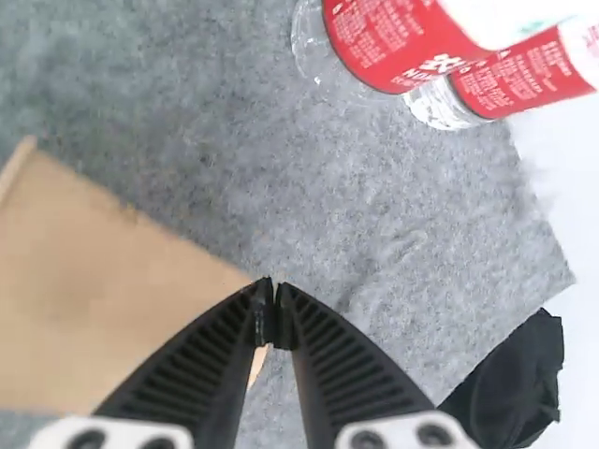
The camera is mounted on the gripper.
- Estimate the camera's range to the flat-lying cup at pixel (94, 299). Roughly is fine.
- 0.16 metres
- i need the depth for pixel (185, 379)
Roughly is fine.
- 0.09 metres
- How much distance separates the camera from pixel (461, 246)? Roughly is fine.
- 0.26 metres
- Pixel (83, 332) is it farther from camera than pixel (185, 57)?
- Nope
